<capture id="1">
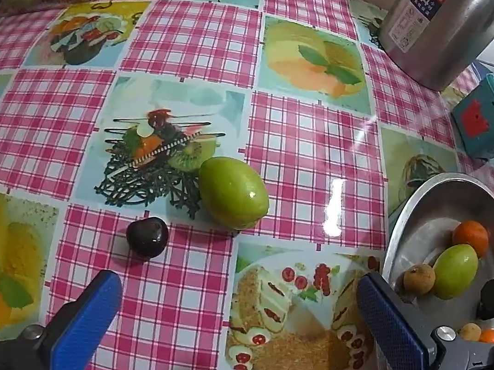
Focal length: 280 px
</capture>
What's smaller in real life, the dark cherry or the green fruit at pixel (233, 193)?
the dark cherry

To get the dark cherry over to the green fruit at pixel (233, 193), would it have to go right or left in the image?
right

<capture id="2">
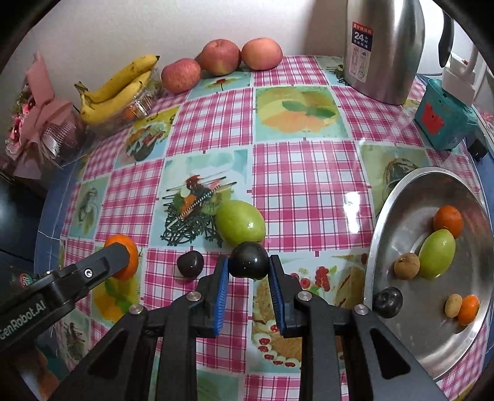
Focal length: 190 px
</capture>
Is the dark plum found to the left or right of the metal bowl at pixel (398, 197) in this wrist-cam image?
left

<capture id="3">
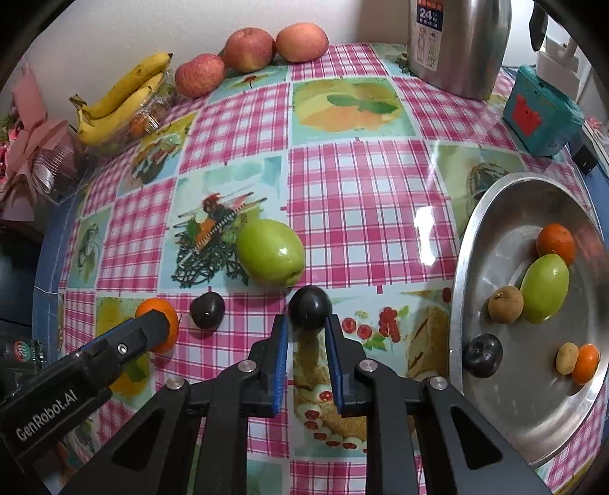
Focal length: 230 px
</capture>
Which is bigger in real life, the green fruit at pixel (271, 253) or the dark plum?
the green fruit

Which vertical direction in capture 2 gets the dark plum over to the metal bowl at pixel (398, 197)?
up

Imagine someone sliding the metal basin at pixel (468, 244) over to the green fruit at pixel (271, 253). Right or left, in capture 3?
left

